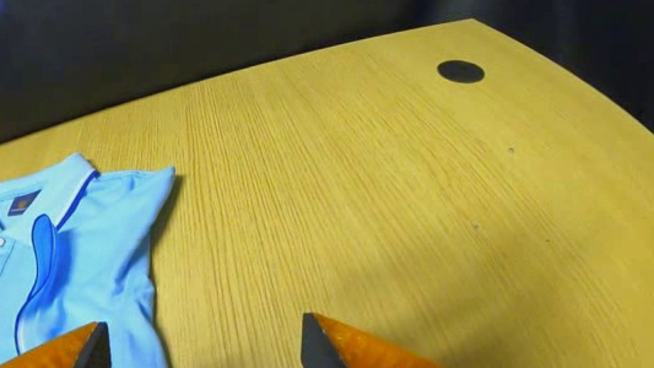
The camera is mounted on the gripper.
<question>How far into the scene is the point at (84, 348), counting from the camera? Roughly is fine.</question>
<answer>about 10cm</answer>
<question>Let me know the depth of the point at (379, 249). Roughly is fine.</question>
<answer>about 26cm</answer>
<question>How far off is the point at (103, 147) from whoever took this picture? Roughly is fine.</question>
<answer>about 36cm</answer>
<question>Is the point at (50, 146) further back in the scene than the point at (485, 322)? Return a boolean.</question>
<answer>true</answer>
<question>Guess how far the point at (91, 36) is from the lens. Roughly is fine.</question>
<answer>about 35cm</answer>
<question>Straight-line distance, the point at (485, 322) to the point at (91, 36)? Roughly is fine.</question>
<answer>about 47cm</answer>
